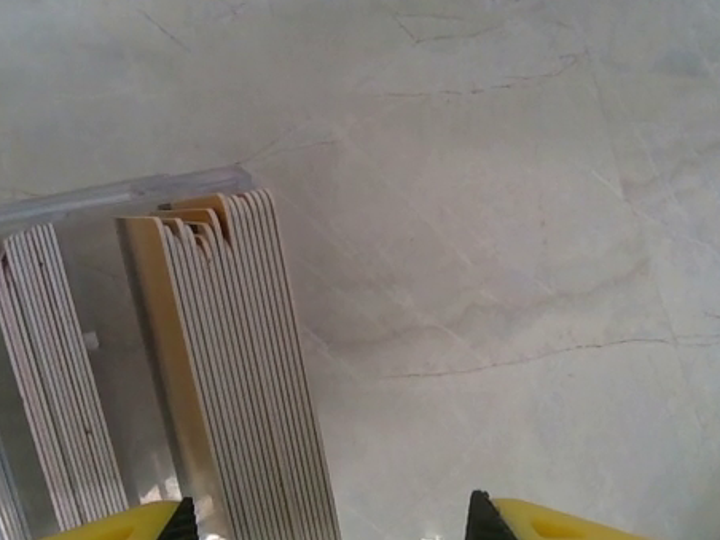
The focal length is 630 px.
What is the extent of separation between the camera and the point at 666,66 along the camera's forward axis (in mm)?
172

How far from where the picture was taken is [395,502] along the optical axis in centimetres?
18.1

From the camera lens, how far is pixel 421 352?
0.574 feet

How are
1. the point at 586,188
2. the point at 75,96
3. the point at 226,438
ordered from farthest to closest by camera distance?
1. the point at 586,188
2. the point at 75,96
3. the point at 226,438

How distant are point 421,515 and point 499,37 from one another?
13.4cm

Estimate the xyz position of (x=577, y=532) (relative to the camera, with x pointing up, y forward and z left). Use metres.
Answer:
(-0.032, 0.077, -0.027)

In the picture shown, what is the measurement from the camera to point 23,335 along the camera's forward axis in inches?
3.70

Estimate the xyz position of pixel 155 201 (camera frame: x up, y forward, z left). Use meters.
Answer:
(0.017, 0.157, 0.052)

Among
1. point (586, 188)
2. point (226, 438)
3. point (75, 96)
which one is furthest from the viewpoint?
point (586, 188)

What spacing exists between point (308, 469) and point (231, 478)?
0.040 ft

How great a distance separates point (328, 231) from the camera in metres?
0.167

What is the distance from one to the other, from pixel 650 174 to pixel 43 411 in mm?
159

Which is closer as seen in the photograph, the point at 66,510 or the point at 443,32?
the point at 66,510

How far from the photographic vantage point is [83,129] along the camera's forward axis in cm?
15.5

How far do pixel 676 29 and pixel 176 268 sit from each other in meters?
0.149

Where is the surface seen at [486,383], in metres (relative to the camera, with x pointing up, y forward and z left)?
(-0.032, 0.179, -0.036)

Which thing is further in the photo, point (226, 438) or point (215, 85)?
point (215, 85)

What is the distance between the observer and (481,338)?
177 mm

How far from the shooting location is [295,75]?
0.160 metres

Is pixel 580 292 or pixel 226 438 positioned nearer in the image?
pixel 226 438

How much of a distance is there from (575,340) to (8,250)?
146 mm

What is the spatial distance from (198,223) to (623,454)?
0.153 metres

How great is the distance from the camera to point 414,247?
0.559 ft
